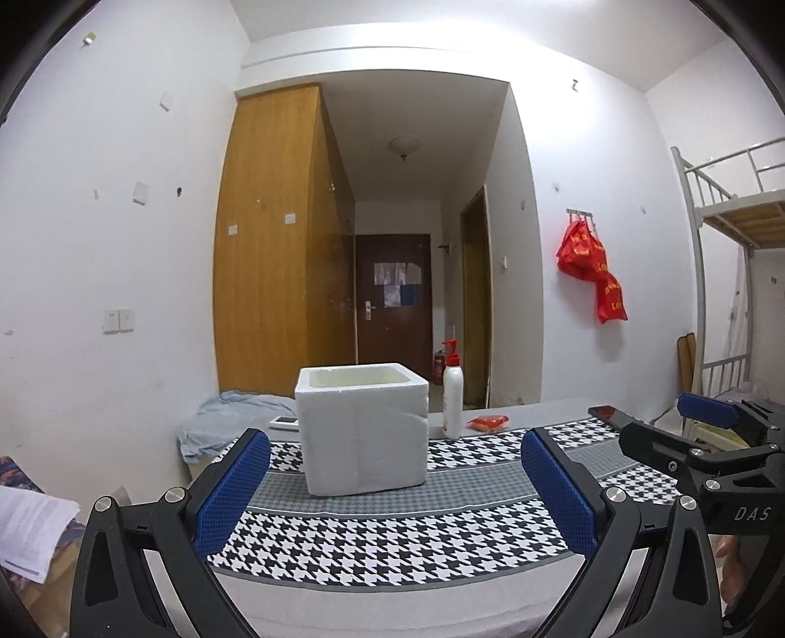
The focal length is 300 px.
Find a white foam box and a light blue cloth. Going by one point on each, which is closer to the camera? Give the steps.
White foam box: pixel (362, 428), depth ≈ 38.5 cm
Light blue cloth: pixel (231, 422), depth ≈ 125.2 cm
Comparison: 38.5 < 125.2
Closer: white foam box
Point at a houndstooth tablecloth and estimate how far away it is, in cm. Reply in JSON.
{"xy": [393, 540], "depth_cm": 29.6}
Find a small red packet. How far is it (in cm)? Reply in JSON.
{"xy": [488, 422], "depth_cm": 60.4}
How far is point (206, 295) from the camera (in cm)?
144.2
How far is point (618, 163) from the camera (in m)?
1.40
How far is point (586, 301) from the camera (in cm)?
148.1
